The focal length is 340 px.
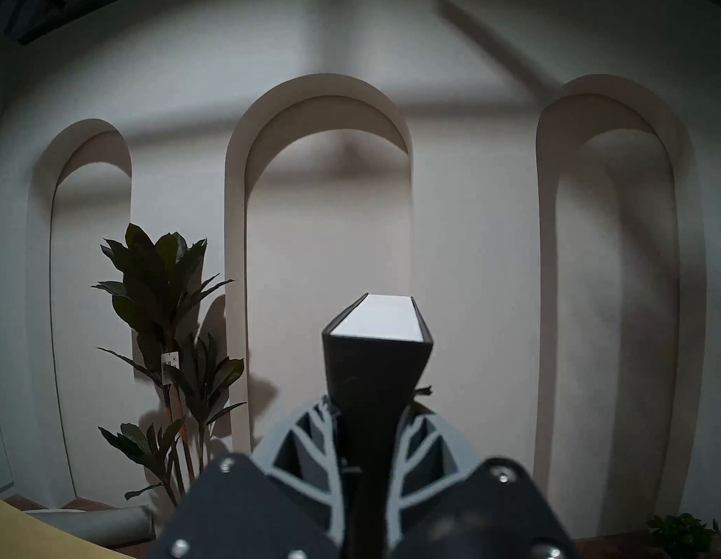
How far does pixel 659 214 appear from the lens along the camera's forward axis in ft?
4.62

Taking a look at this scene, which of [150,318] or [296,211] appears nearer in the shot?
[150,318]

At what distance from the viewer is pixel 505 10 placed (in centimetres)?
134.3

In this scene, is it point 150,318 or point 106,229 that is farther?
point 106,229

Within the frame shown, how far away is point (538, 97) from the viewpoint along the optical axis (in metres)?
1.31

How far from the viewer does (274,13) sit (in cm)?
146.1

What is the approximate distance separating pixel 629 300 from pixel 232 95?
2.01 m

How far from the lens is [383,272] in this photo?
1543 millimetres

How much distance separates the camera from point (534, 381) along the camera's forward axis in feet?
4.15

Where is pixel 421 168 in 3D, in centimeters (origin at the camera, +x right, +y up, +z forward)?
(24.1, 44.3, 135.7)

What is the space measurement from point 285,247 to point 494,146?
1.00 meters

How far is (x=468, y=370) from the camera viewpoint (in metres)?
1.30

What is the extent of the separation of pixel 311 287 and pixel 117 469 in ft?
5.08

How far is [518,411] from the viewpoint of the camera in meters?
1.27

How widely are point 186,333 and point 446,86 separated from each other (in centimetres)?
150.9

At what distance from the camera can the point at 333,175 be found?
1.59 metres

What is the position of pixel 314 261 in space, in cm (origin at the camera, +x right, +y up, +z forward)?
(-21.6, 8.6, 158.8)

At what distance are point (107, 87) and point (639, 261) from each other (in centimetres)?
274.1

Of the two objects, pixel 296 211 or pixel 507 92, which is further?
pixel 296 211

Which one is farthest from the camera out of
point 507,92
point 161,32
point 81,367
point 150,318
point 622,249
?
point 81,367

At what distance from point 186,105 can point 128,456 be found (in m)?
1.53

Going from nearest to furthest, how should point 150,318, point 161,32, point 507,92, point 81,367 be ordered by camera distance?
point 150,318 < point 507,92 < point 161,32 < point 81,367

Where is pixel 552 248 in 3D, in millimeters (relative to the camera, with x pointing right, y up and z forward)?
(856, 145, 1468)
